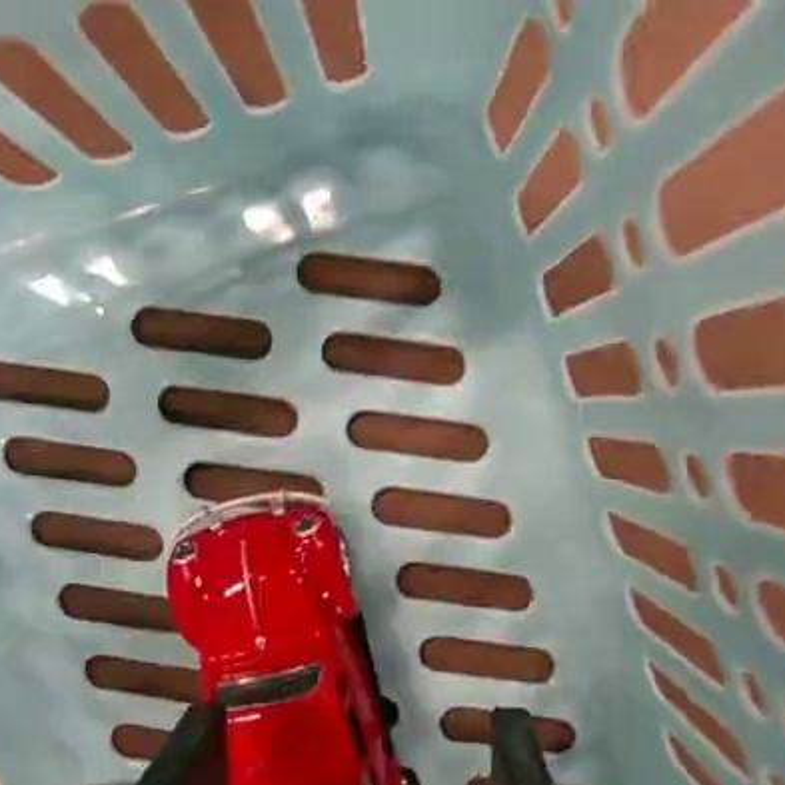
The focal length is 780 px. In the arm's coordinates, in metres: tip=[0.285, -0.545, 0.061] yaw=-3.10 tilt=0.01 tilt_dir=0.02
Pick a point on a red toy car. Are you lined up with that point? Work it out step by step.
Red toy car: at (284, 702)
Going straight down, the gripper lands at: (373, 673)
Offset right in the image ≈ -0.019 m
Offset up in the image ≈ -0.002 m
Image right, in the arm's axes = (cos(yaw), sin(yaw)) = (cos(-3.10), sin(-3.10)) = (-0.999, -0.042)
Image up, in the arm's axes = (-sin(yaw), cos(yaw)) = (0.042, -0.999)
Move = offset right * image right + offset up * image up = -0.019 * (-0.999, -0.042) + (-0.002) * (0.042, -0.999) = (0.019, 0.003) m
Goal = tip + move = (0.285, -0.545) + (0.019, 0.003) = (0.304, -0.542) m
Distance to move = sqrt(0.019^2 + 0.003^2) = 0.019 m
Lined up (within 0.02 m)? 0.019 < 0.02, so yes
